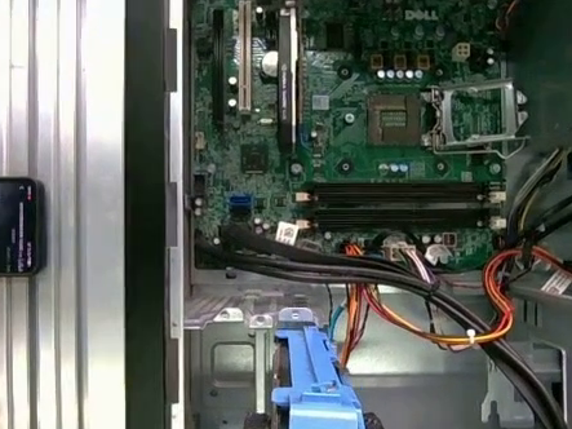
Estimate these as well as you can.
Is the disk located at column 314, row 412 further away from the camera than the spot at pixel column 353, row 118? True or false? false
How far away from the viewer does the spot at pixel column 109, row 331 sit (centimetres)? 41.2 centimetres
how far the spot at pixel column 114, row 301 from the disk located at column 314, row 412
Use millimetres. 321 millimetres
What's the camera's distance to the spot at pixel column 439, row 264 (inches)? 15.5 inches
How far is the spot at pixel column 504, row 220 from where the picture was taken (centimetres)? 38.3 centimetres
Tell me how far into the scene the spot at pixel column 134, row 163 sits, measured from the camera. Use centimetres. 24.5 centimetres
